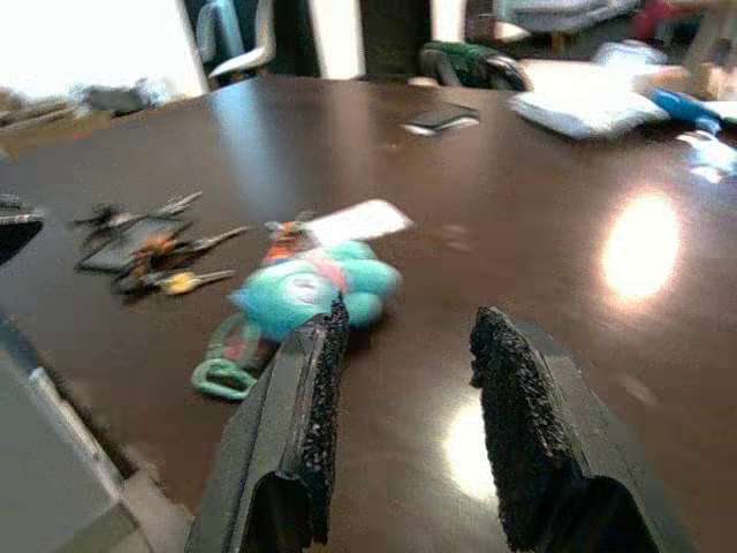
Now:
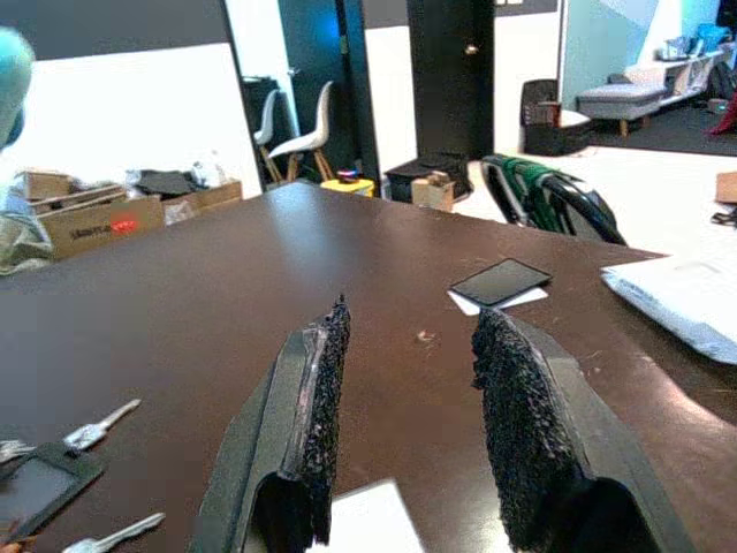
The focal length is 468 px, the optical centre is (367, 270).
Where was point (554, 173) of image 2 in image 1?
[486, 48]
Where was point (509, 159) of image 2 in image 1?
[447, 44]
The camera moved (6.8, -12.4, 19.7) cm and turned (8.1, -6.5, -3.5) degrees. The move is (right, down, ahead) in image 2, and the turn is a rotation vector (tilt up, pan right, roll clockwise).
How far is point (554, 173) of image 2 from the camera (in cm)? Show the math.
Match in image 1: (486, 48)
Lens distortion: small
Corrected for the turn = (486, 48) rotated by (-8.1, 6.5, 3.5) degrees = (548, 127)
Shift in y = 127 - 173 = -46 px
Pixels from centre = 127 - 270 = -143 px
Depth = (focal length × move down - pixels from centre × move ahead) / shift = (468 × (-12.4) - (-143) × 19.7) / (-46) = (-5803.2 - (-2817.1)) / (-46) = -2986.1 / (-46) = 64.9 cm
